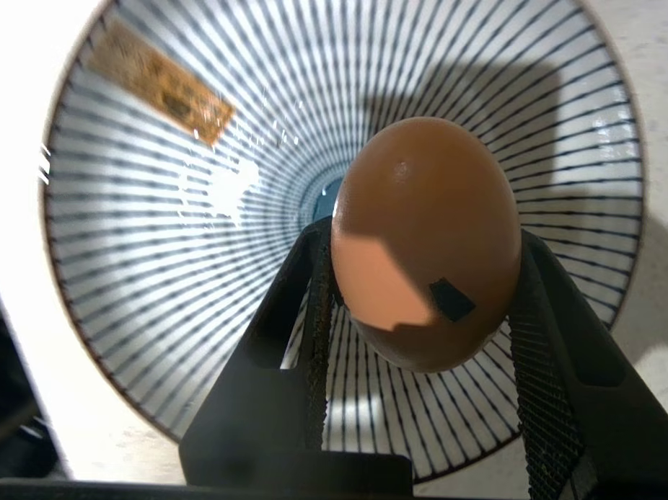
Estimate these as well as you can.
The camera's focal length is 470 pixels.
<question>I'd like the distance from the camera to the tan label at (125, 60). Answer in cm. Reply in plain English.</question>
<answer>Relative to the camera, the tan label at (125, 60) sits at a depth of 12.4 centimetres.</answer>
<question>Set the gripper width for the tan label at (125, 60): how wide is it? Answer in cm. Reply in plain English.</question>
<answer>A grasp on the tan label at (125, 60) requires a jaw opening of about 1.4 centimetres.</answer>
